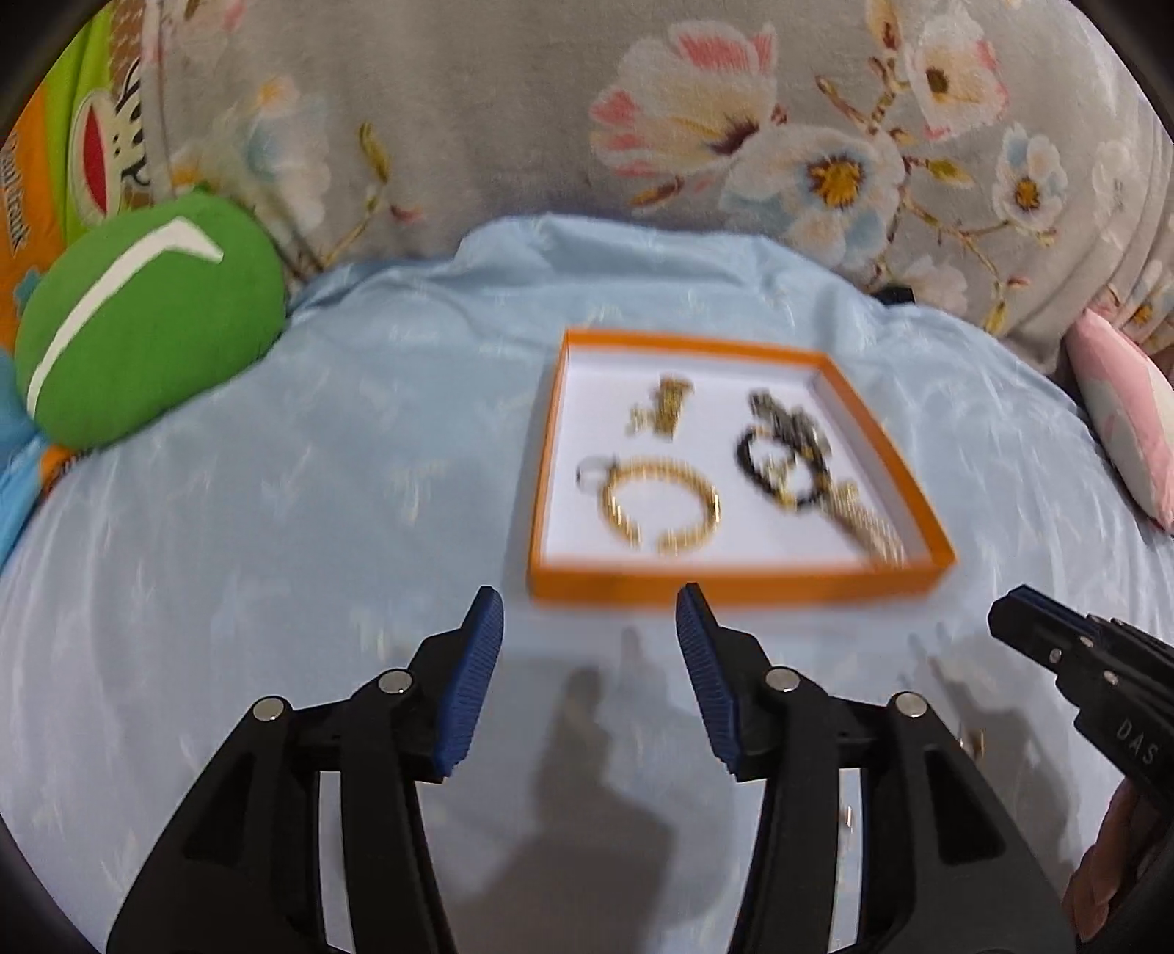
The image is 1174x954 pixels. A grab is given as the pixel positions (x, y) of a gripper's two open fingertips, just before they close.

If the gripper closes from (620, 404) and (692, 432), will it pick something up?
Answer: No

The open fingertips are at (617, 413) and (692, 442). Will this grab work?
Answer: No

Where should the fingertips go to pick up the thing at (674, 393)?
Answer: [[639, 393], [706, 408]]

